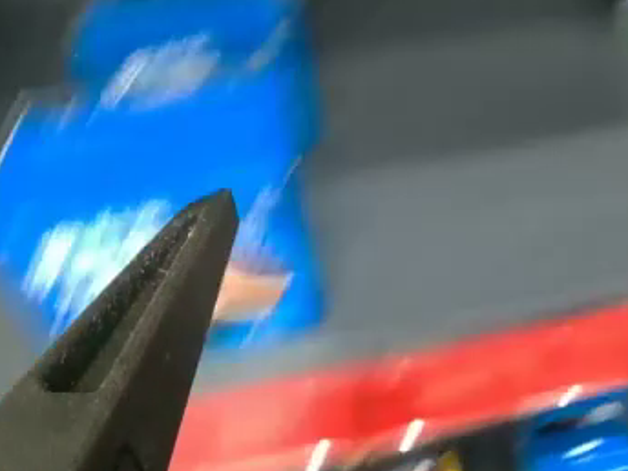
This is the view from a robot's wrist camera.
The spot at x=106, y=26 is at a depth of 12.5 inches.
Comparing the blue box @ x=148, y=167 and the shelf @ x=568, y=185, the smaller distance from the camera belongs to the blue box.
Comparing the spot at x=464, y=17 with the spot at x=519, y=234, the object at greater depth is the spot at x=464, y=17.
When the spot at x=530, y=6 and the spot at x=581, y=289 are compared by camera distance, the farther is the spot at x=530, y=6.
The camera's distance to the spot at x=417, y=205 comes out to 12.3 inches.
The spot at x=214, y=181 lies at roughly 8.4 inches from the camera.
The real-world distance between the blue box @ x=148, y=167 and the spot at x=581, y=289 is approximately 7.4 inches.
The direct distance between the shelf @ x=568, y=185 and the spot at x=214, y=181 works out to 7.7 inches.
